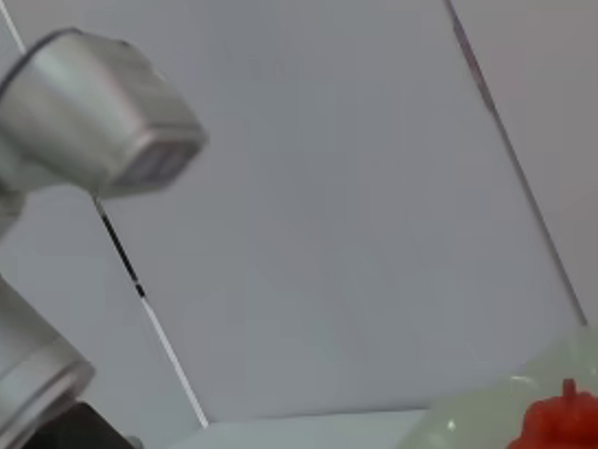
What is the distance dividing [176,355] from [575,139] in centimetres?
44.9

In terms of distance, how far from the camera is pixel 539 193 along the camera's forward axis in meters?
0.69

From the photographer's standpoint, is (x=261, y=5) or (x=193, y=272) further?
(x=193, y=272)

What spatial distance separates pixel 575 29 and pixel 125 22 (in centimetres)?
34.8

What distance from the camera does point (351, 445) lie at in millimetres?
824

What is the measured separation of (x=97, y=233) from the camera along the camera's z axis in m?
1.00

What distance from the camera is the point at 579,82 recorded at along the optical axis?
647mm

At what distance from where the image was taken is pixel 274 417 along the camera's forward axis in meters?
0.96

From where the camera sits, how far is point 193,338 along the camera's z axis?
3.266 feet

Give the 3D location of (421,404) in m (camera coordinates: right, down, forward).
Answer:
(0.077, 0.113, 0.836)

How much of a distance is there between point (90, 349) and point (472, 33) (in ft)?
1.43

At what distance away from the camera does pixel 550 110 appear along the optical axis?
0.67 meters

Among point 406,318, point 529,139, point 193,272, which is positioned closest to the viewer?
point 529,139

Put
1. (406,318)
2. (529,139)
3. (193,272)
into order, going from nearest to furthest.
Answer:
(529,139)
(406,318)
(193,272)

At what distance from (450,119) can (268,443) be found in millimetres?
295

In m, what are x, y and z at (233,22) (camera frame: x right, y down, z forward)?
(-0.040, -0.120, 0.807)

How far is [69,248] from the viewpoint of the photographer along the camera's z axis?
0.99 meters

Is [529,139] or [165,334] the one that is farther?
[165,334]

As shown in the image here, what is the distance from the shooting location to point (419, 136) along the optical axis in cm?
73.8

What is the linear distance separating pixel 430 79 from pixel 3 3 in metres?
0.40

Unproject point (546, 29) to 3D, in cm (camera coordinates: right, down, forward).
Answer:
(11.5, -9.1, 64.8)

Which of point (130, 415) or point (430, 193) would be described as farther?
point (130, 415)

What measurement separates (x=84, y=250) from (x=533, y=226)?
0.41 m
